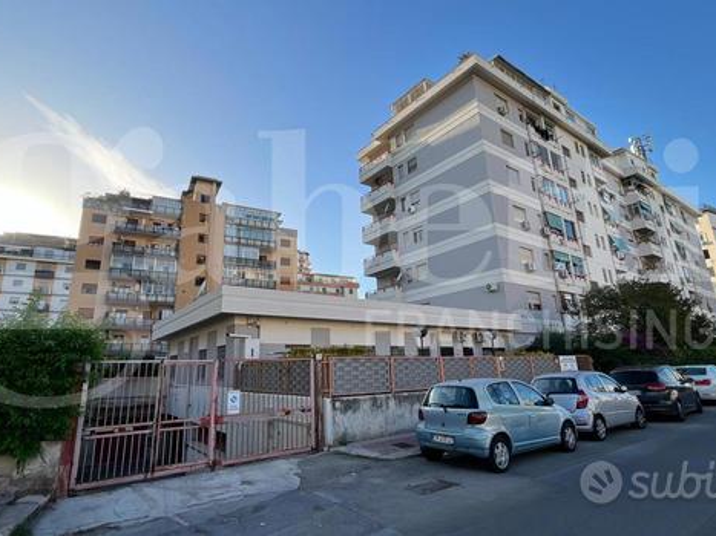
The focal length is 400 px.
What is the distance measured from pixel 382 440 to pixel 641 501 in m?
5.79

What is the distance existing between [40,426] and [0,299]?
6706 centimetres

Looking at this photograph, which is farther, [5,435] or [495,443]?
[495,443]

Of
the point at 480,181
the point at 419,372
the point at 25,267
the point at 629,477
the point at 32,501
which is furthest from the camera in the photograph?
the point at 25,267

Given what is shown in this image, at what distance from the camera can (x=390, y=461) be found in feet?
27.5

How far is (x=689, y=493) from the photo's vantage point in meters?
6.10

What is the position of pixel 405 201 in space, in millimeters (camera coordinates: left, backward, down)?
(-3535, -31190, -5108)

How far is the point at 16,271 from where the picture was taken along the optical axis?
56008 mm

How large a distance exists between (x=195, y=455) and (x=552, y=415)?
754 centimetres

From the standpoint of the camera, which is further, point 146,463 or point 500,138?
point 500,138

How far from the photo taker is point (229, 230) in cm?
4902

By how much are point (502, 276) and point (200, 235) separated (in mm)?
38327

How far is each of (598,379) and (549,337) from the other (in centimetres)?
1287

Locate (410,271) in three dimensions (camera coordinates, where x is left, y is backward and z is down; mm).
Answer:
(-3709, -29792, 279)

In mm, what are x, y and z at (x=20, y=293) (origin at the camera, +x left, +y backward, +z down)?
(49170, -55609, 3679)

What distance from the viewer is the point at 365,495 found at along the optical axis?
625cm

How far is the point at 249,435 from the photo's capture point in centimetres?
991

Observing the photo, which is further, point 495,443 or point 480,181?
point 480,181

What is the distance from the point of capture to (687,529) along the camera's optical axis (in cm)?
482

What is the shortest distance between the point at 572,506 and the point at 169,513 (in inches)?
217

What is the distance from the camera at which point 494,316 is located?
23.1 meters

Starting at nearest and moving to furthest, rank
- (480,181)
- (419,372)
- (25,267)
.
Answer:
(419,372), (480,181), (25,267)

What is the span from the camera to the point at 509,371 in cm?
1534
